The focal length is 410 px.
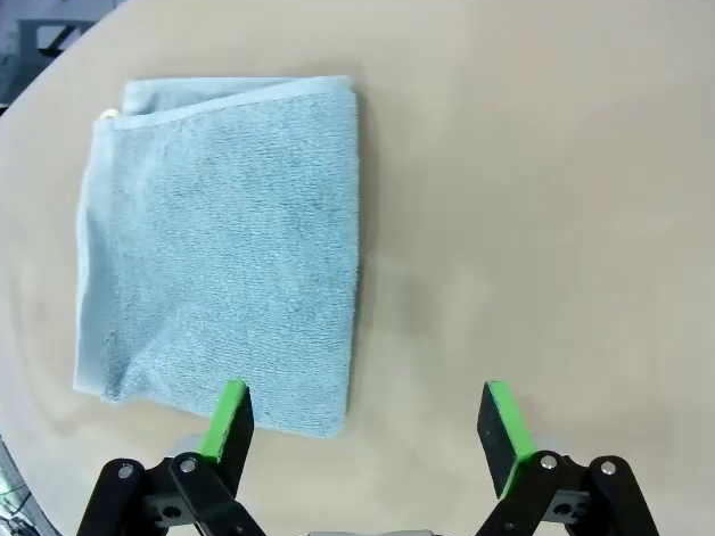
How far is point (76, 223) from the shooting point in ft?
0.870

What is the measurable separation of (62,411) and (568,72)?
0.518m

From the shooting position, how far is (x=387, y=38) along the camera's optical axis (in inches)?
6.81

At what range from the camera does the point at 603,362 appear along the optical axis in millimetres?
175

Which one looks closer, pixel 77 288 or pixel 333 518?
pixel 333 518

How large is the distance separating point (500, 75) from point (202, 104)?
15.1 centimetres

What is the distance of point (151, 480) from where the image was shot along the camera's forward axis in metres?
0.087

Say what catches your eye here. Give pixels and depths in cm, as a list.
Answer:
- towel (220, 237): 21.7 cm

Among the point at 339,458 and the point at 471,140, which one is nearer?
the point at 471,140

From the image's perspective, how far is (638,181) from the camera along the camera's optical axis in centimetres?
15.3

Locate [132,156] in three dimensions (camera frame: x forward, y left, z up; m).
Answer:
(0.228, 0.142, 0.071)

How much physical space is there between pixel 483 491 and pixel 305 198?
0.193m

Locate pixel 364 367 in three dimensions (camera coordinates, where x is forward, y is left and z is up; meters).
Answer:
(0.216, -0.004, -0.053)

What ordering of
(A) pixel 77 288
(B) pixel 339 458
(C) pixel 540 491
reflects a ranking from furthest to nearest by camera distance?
(A) pixel 77 288 → (B) pixel 339 458 → (C) pixel 540 491

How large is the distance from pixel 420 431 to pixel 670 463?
15.6 centimetres

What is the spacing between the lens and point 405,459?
0.222 m

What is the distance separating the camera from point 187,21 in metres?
0.201

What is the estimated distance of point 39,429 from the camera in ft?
1.285
